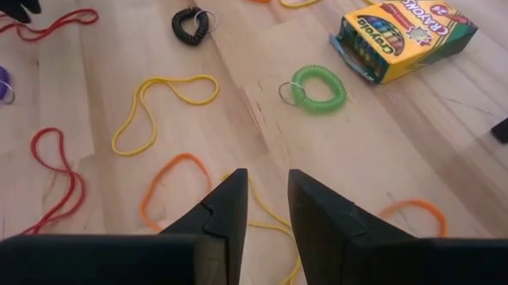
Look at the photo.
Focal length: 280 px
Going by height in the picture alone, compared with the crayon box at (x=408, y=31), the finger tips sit lower.
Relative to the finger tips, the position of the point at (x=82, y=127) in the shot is higher.
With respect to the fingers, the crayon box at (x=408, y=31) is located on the right.
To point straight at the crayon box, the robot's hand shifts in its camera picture up.
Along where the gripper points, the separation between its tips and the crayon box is 0.173 metres.
